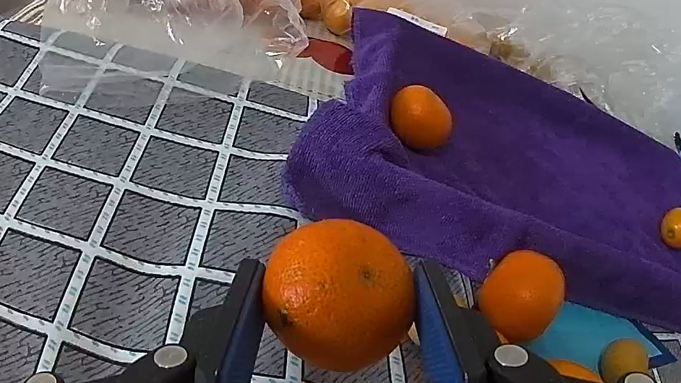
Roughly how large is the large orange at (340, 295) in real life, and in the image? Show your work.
Real size ≈ 3.7 cm
Endpoints: (262, 295), (414, 295)
Size in pixels = 414 − 262 = 152 px
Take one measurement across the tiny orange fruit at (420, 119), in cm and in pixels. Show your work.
Real size ≈ 4.2 cm
Endpoints: (398, 91), (441, 145)
Size in pixels = √((441 − 398)² + (145 − 91)²) = 69 px
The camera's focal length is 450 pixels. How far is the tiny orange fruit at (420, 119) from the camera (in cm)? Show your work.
Depth = focal length × real size / size in pixels = 450 × 4.2 / 69 = 27.4 cm
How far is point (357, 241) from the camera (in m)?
0.11
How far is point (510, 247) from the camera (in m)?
0.19
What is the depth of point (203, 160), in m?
0.21
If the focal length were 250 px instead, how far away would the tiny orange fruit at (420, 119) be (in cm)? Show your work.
Depth = focal length × real size / size in pixels = 250 × 4.2 / 69 = 15.2 cm
